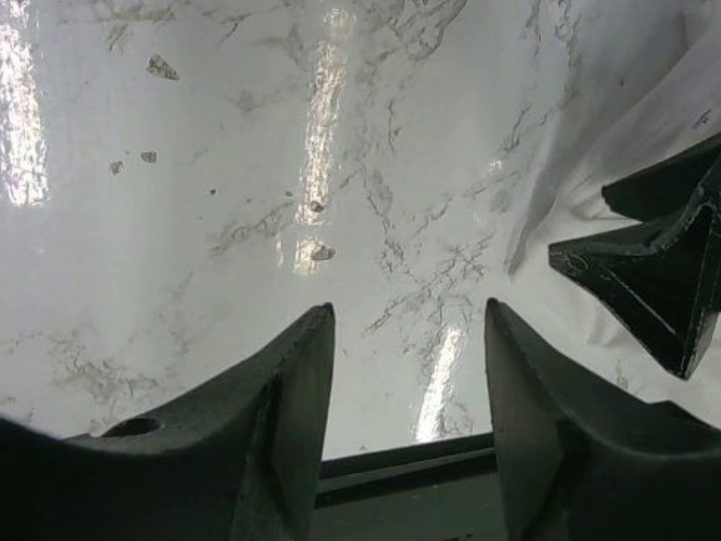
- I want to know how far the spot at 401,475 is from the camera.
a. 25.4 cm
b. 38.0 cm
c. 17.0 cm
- b
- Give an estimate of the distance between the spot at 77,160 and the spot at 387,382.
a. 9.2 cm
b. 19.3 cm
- b
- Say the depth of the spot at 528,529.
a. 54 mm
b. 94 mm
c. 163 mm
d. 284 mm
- b
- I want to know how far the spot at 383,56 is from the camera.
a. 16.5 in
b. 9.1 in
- b
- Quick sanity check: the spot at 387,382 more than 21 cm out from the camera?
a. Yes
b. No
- a
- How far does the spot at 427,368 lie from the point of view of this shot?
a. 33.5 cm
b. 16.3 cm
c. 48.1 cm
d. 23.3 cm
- a
